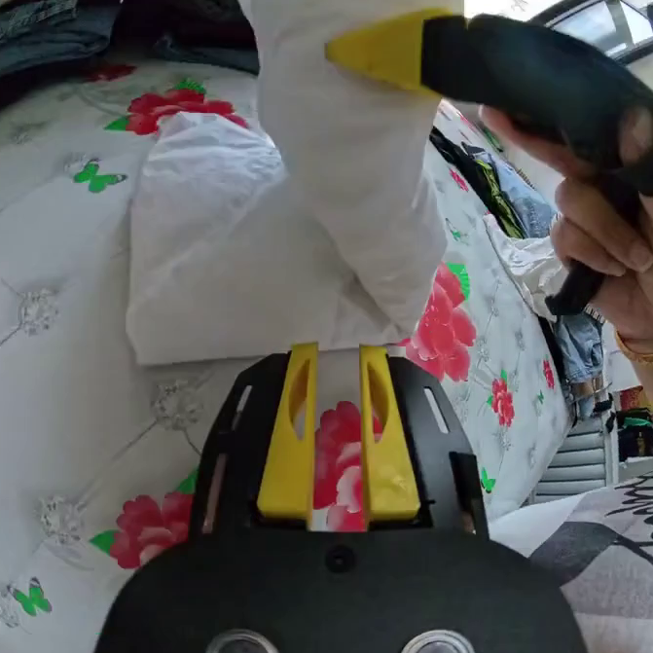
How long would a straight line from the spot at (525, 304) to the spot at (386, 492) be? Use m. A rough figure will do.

0.77 metres.

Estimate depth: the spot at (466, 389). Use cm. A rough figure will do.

35 centimetres.

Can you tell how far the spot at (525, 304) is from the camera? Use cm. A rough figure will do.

62 centimetres.

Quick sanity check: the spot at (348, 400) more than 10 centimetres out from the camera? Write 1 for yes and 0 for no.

1

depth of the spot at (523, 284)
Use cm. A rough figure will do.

62 centimetres.

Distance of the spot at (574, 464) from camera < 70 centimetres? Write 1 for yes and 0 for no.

0

